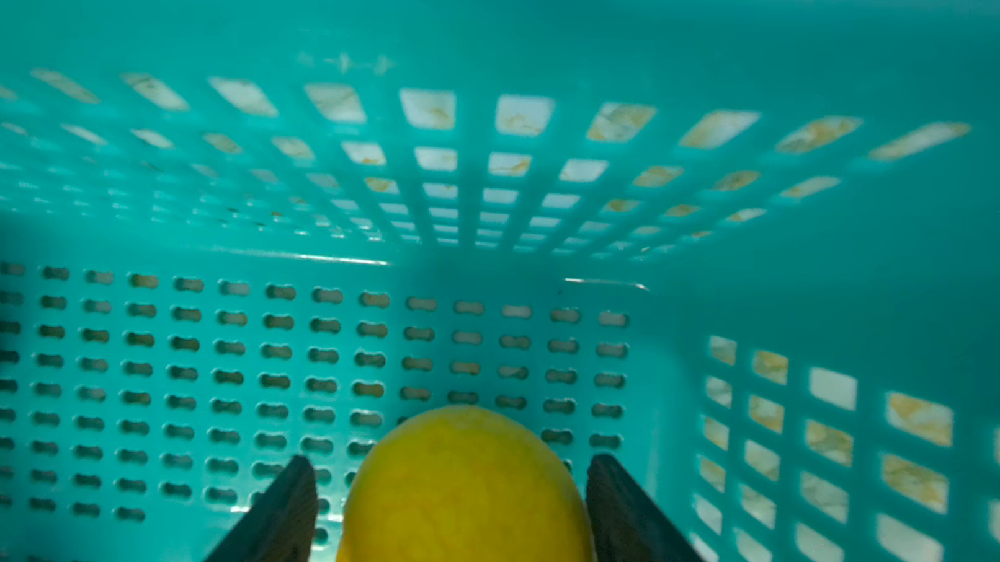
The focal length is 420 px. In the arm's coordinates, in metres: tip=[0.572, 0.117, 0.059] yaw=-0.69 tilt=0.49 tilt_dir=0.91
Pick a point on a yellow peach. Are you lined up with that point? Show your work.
Yellow peach: at (464, 516)
Going straight down, the gripper lands at: (442, 480)
Error right in the image ≈ 0.004 m
Error up in the image ≈ 0.005 m (measured parallel to the ground, though from here the point appears below the landing spot)
Image right, in the arm's axes = (cos(yaw), sin(yaw)) = (cos(-0.69), sin(-0.69)) = (0.771, -0.637)
Image up, in the arm's axes = (-sin(yaw), cos(yaw)) = (0.637, 0.771)
Move = error right × image right + error up × image up = 0.004 × (0.771, -0.637) + 0.005 × (0.637, 0.771) = (0.006, 0.001) m
Target = tip + move = (0.572, 0.117) + (0.006, 0.001) = (0.578, 0.118) m
Distance to move = √(0.006² + 0.001²) = 0.006 m
Lined up (within 0.02 m)? 0.006 < 0.02, so yes
